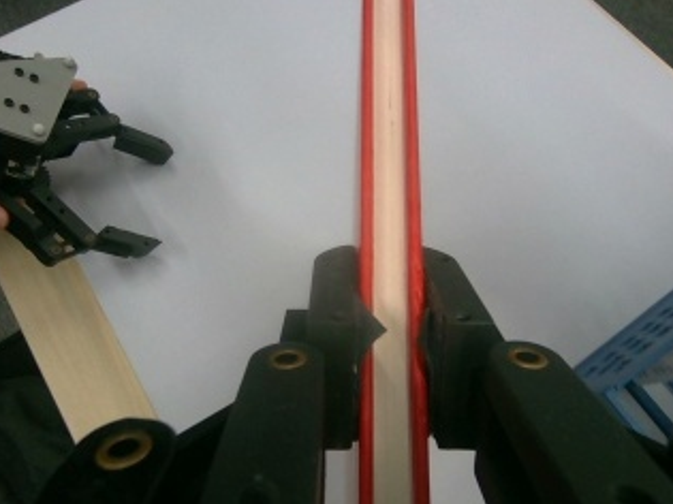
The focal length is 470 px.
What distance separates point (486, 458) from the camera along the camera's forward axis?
3.00 inches

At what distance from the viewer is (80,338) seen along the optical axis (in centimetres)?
34.6

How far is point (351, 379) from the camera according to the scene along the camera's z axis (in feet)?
0.260

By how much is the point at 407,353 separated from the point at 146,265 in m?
0.310

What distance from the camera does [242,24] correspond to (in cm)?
42.1

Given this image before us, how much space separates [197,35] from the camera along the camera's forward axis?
420 millimetres

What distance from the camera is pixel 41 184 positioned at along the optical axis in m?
0.299

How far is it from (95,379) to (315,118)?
263mm

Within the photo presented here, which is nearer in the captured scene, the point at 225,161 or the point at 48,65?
the point at 48,65

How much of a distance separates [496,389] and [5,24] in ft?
5.241

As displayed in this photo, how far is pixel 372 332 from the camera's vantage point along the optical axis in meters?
0.089

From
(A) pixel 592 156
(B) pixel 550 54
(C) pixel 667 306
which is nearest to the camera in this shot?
(C) pixel 667 306

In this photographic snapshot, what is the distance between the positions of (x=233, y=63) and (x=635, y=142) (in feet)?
1.134

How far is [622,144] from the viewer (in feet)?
1.236

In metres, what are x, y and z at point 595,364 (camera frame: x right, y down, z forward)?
(0.167, 0.073, 0.298)

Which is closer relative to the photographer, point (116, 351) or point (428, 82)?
point (116, 351)

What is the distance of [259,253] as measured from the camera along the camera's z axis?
35.2cm

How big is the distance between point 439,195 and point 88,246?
0.254 metres

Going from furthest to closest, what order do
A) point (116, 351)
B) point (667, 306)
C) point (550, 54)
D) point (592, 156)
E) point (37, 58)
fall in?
1. point (550, 54)
2. point (592, 156)
3. point (116, 351)
4. point (667, 306)
5. point (37, 58)

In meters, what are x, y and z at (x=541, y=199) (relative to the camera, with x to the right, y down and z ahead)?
(0.161, -0.041, 0.362)

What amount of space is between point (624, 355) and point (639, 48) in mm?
294

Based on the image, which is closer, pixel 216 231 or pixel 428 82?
pixel 216 231

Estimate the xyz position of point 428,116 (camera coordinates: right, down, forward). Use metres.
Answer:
(0.077, -0.113, 0.388)
